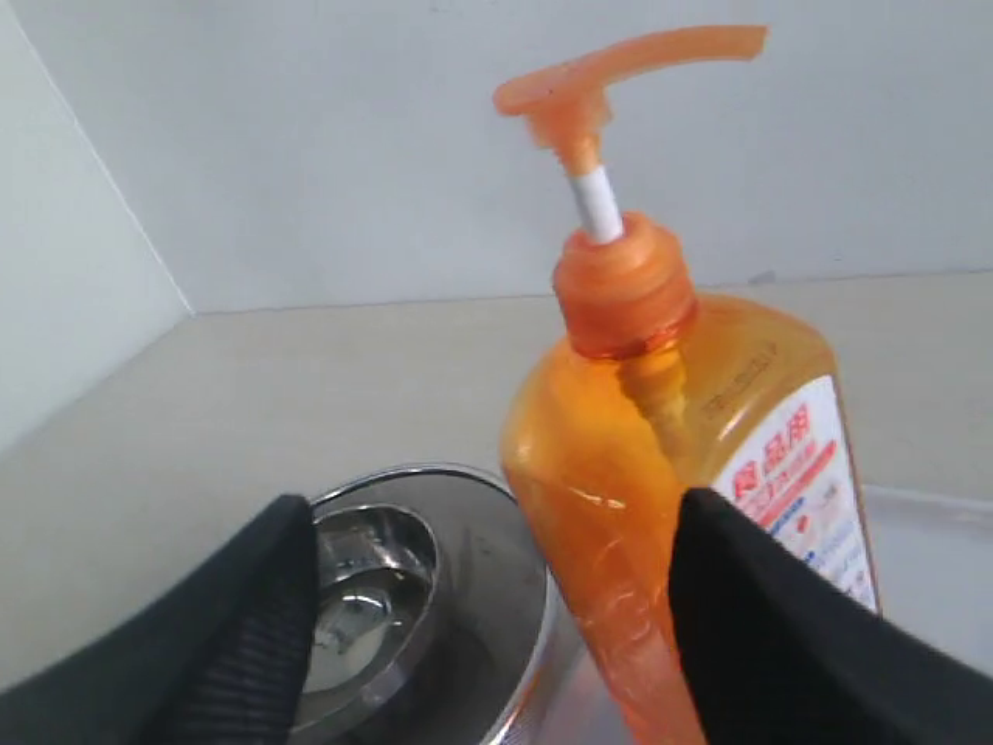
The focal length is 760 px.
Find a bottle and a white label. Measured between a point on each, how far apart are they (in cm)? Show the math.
Bottle: at (674, 387), depth ≈ 19.8 cm
White label: at (787, 477), depth ≈ 21.2 cm
Difference in the image plane ≈ 4.2 cm
Depth difference = 21.2 - 19.8 = 1.4 cm
Total distance = √(difference in the image plane² + depth difference²) = √(4.2² + 1.4²) = 4.4 cm
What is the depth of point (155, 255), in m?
1.113
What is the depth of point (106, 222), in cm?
105.2
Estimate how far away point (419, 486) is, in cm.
45.2
